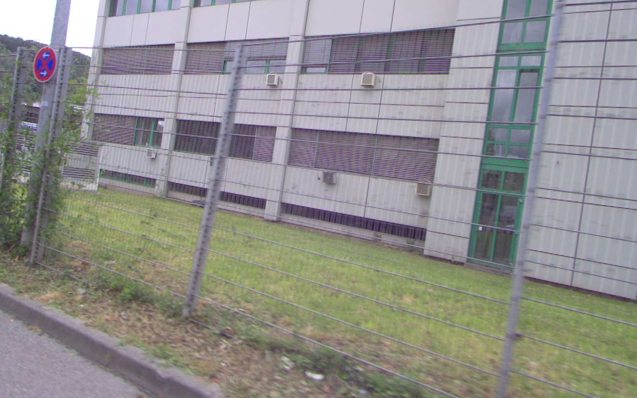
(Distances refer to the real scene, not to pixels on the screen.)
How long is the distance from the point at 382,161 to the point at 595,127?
281 inches

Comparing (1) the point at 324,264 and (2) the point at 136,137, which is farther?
(2) the point at 136,137

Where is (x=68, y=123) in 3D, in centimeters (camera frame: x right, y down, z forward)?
(-279, -81, 477)

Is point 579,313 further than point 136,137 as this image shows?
No

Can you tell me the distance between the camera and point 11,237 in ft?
17.1

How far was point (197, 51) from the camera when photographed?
4107 millimetres

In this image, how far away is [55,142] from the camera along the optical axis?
4754mm

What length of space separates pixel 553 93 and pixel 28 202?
10.1m

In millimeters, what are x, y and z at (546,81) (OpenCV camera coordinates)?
(1262, -627, 2488)

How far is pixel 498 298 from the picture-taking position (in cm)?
670

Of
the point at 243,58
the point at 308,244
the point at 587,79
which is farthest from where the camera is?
the point at 308,244

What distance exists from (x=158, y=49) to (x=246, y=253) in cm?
350

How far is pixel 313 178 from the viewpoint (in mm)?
19020

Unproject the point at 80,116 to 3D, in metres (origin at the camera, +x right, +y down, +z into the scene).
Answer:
(-2.64, -0.88, 4.74)

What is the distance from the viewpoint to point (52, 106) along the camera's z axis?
4.92 metres

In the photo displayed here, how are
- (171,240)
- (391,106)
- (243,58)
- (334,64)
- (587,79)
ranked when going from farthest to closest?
(391,106)
(171,240)
(243,58)
(334,64)
(587,79)

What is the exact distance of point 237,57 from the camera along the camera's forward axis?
12.8 ft

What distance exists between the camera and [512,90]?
2632 millimetres

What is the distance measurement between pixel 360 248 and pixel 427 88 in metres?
11.9

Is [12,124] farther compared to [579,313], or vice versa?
[579,313]

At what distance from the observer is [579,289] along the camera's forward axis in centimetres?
1381

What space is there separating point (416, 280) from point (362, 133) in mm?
11696

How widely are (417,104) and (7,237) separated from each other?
14.5 meters
